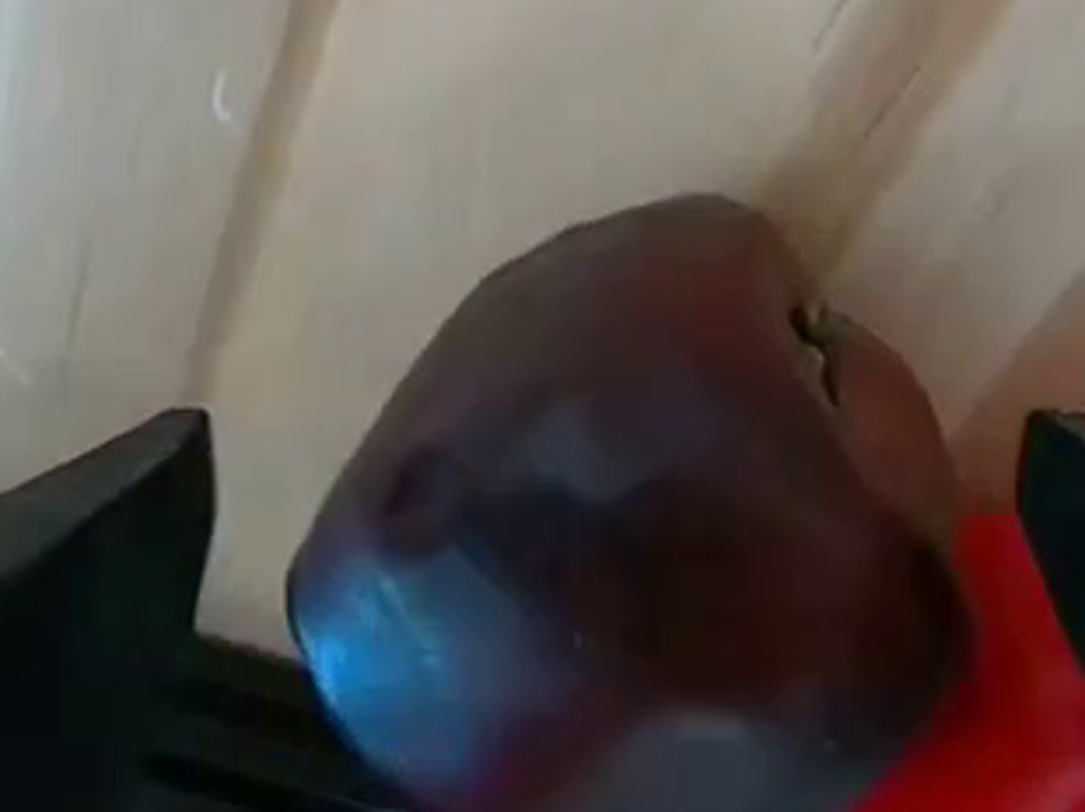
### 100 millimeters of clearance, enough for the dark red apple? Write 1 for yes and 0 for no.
1

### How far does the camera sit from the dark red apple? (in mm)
104

